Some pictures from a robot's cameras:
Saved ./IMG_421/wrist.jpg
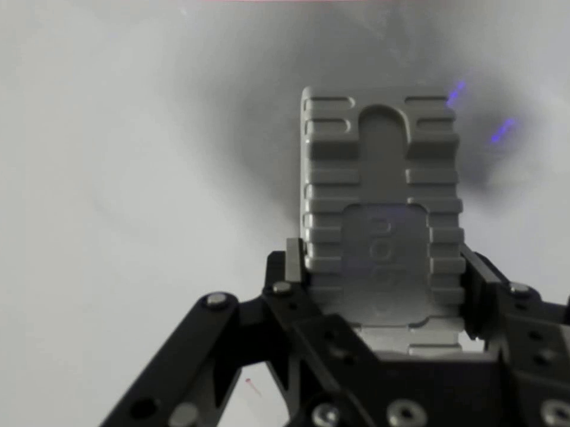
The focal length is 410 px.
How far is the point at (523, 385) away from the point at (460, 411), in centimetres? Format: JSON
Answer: {"answer_cm": 1.3}
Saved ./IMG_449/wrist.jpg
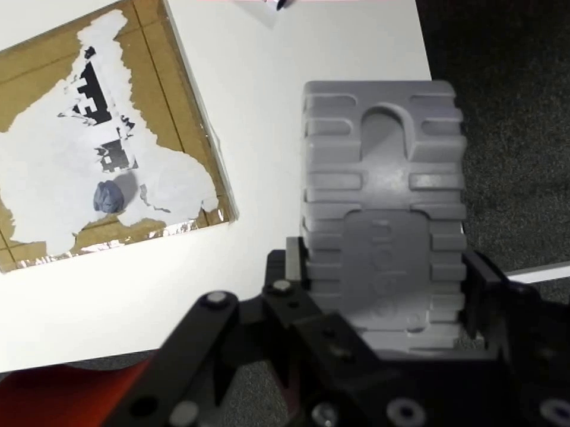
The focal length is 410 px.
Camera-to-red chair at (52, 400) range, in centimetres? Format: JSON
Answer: {"answer_cm": 65.9}
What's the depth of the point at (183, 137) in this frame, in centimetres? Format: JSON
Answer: {"answer_cm": 37.1}
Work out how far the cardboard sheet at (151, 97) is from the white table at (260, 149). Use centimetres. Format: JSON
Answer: {"answer_cm": 10.8}
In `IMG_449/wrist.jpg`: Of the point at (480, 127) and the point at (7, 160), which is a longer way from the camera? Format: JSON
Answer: {"answer": "point at (480, 127)"}
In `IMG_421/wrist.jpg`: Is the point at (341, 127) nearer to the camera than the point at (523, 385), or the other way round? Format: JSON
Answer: {"answer": "point at (523, 385)"}
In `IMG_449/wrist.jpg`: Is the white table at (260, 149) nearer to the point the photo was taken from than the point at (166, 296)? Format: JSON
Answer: {"answer": true}
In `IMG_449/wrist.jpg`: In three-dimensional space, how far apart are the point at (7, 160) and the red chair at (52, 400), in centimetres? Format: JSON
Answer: {"answer_cm": 43.5}
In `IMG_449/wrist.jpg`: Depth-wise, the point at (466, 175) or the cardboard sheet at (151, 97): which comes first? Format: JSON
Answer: {"answer": "cardboard sheet at (151, 97)"}
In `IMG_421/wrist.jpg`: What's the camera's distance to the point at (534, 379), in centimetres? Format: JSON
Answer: {"answer_cm": 7.9}
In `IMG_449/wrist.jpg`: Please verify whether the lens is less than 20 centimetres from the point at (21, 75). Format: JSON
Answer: {"answer": false}
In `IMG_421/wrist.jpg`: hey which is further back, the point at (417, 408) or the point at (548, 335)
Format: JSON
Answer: {"answer": "point at (548, 335)"}
